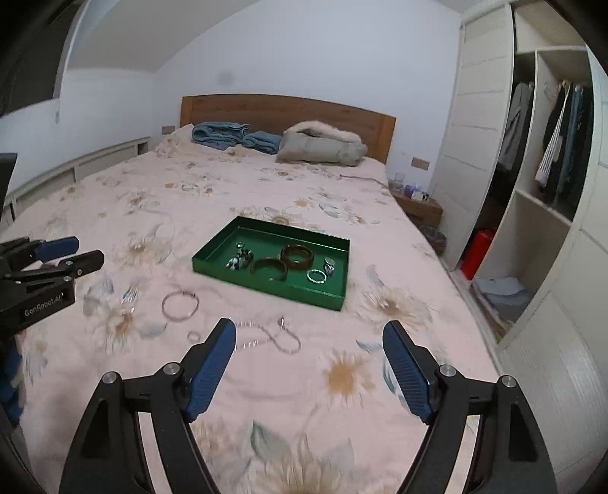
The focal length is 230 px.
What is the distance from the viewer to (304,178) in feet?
3.773

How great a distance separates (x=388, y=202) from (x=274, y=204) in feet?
1.874

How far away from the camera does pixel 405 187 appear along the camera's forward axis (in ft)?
5.785

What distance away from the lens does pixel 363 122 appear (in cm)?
159.3

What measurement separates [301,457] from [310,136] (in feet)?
5.237

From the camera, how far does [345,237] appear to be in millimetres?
657

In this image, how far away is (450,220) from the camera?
1.487 m

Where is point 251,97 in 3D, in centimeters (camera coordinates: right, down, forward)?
(-47.2, -131.9, 154.1)

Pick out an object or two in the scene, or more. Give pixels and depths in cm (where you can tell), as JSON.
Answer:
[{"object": "thin silver bangle", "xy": [180, 304]}, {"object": "silver chain", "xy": [274, 338]}, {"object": "small ring", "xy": [194, 335]}, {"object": "green tray", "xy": [266, 287], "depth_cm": 40.8}, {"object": "white wardrobe", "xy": [532, 190]}, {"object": "nightstand", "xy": [418, 207], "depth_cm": 157.2}]

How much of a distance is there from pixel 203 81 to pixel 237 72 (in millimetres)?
335

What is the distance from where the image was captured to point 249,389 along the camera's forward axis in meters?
0.262

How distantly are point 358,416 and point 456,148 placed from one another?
6.301 feet

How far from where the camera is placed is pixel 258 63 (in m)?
1.399

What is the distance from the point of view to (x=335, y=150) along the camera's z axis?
132.0 cm

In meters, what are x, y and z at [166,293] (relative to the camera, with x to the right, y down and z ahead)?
(-0.259, 0.062, 0.364)

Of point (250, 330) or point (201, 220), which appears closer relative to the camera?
point (250, 330)

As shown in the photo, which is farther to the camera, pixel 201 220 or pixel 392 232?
pixel 392 232

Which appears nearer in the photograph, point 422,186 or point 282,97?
point 282,97
